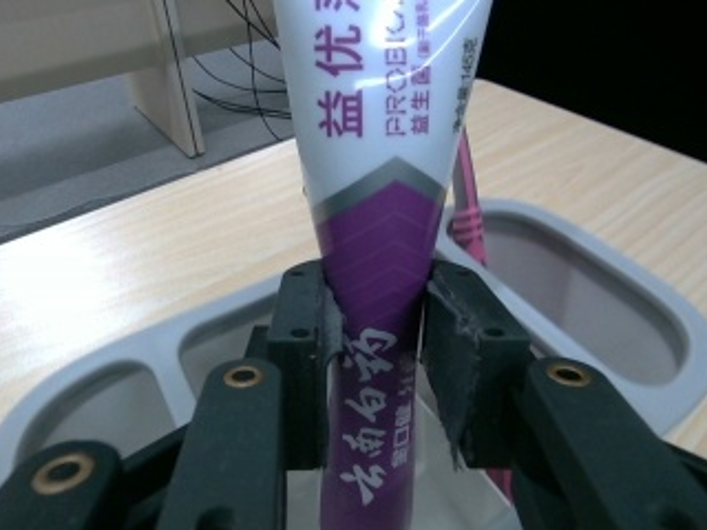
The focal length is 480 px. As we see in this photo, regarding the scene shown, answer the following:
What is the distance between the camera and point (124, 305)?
26.4 centimetres

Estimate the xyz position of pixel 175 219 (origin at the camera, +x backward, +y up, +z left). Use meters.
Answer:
(-0.324, 0.031, 0.122)

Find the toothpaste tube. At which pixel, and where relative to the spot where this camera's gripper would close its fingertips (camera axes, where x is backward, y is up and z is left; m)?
(378, 199), offset (0.030, 0.019, 0.002)

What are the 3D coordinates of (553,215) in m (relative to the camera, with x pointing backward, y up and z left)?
(-0.142, 0.015, -0.059)

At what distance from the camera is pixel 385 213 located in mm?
84

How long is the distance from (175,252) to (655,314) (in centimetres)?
25.9

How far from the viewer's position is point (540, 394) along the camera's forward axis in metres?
0.06

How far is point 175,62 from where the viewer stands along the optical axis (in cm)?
137.8

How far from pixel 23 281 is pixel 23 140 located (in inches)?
69.51

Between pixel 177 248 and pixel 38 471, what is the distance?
0.26 meters

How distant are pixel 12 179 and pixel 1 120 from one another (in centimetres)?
48.9

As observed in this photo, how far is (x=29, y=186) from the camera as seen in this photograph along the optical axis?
1451 mm

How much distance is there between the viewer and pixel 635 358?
124 mm

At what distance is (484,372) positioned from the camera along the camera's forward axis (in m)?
0.07

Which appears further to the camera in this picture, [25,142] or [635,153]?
[25,142]

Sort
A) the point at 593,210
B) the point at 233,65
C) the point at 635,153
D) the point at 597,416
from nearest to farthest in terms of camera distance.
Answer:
the point at 597,416 < the point at 593,210 < the point at 635,153 < the point at 233,65

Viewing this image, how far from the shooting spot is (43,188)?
1.44 m

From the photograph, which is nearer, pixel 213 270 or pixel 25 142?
pixel 213 270
